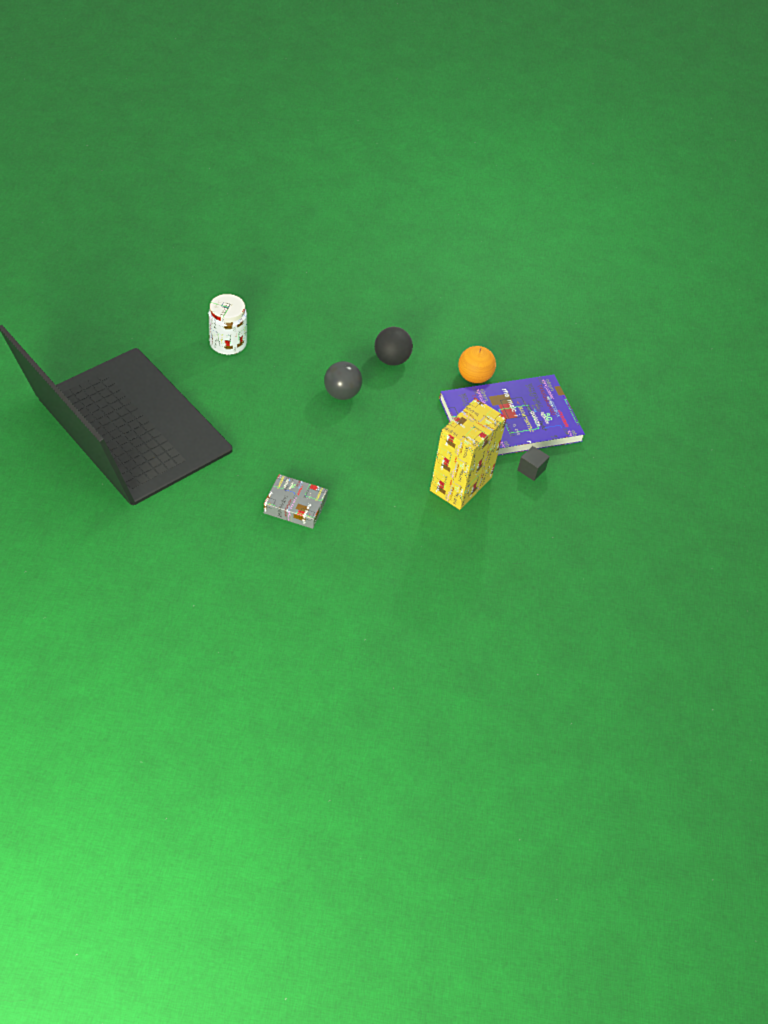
- How far off is the box seen at x=295, y=501 from whoever took this picture? Roughly is fine. Answer in a sentence.
- The distance from the camera to the box seen at x=295, y=501 comes out to 199 cm.
- How far off is the laptop seen at x=128, y=421 from whoever took this picture? Roughly is fine. Answer in a sentence.
- The distance from the camera to the laptop seen at x=128, y=421 comes out to 208 cm.
- How far off is pixel x=721, y=956 from whoever took this picture? Roughly is fine. Answer in a sentence.
- The distance from the camera to pixel x=721, y=956 comes out to 160 cm.
- How far off is the ball seen at x=393, y=346 from whoever took this picture? Roughly is fine. Answer in a sentence.
- The distance from the camera to the ball seen at x=393, y=346 comes out to 219 cm.
- How far off is pixel x=284, y=482 from whoever took this picture? Roughly is fine. Answer in a sentence.
- The distance from the camera to pixel x=284, y=482 comes out to 201 cm.
